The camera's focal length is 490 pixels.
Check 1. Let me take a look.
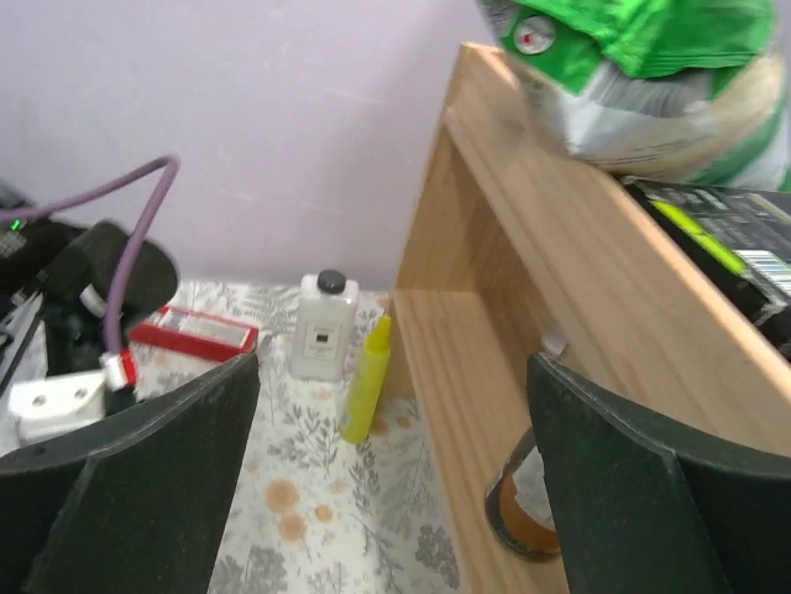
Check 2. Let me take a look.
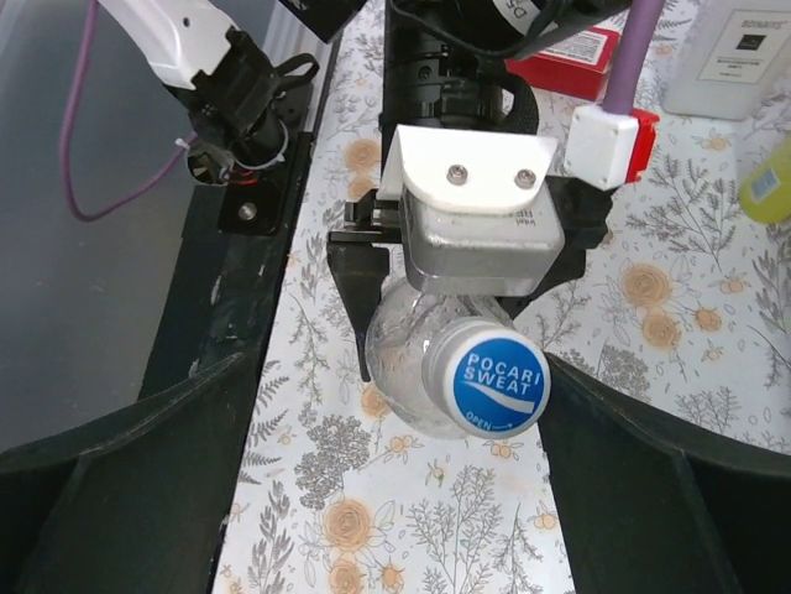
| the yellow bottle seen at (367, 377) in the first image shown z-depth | 0.57 metres |
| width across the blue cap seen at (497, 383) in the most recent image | 0.04 metres |
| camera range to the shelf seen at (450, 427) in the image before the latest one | 0.44 metres |
